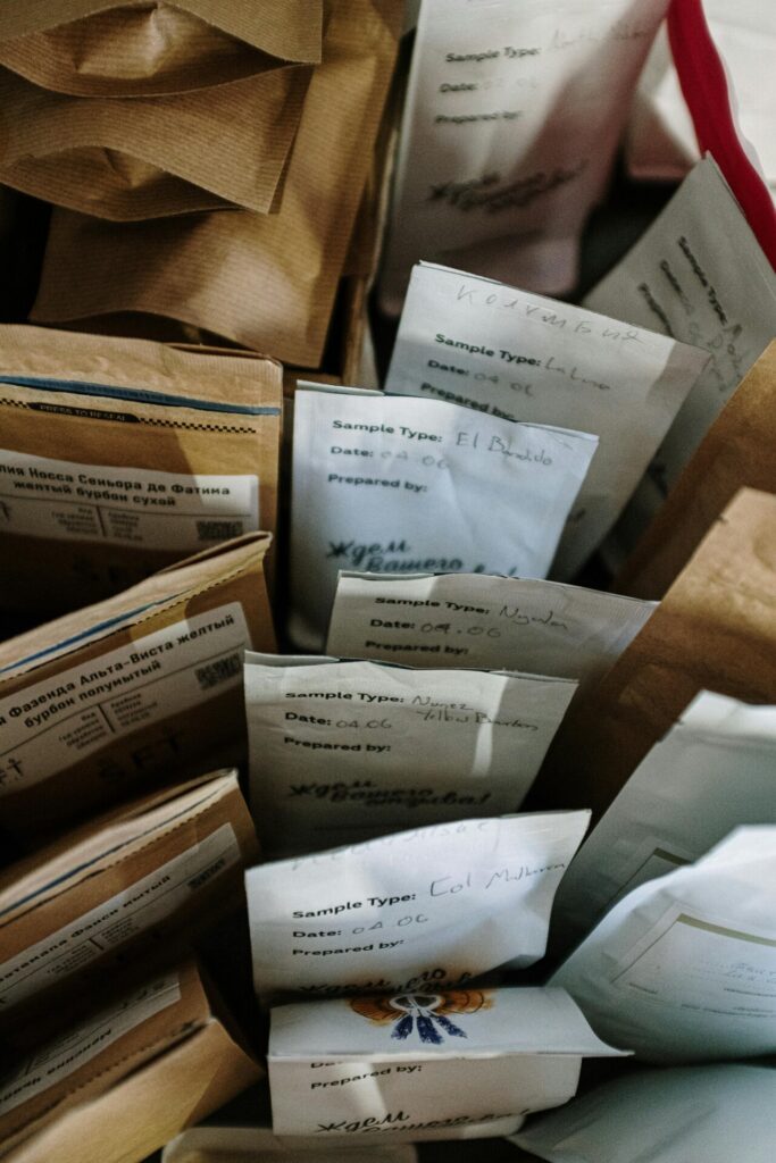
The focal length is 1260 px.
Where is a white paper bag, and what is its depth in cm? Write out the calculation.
Location: (425, 1062)
Opposite edges: (272, 1076), (617, 1052)
Size in the image = √((617 - 272)² + (1076 - 1052)²) = 346 px
Actual size ≈ 10.5 cm
Distance from the camera = focal length × actual size / size in the image = 1260 × 10.5 / 346 = 38.2 cm
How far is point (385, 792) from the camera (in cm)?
43.4
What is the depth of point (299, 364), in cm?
45.7
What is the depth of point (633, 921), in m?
0.388
